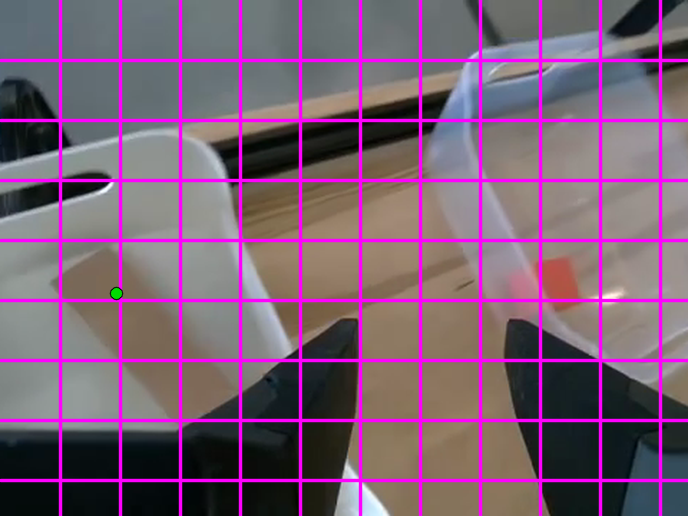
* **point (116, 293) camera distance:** 23.1 cm
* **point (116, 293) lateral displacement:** left by 15.1 cm
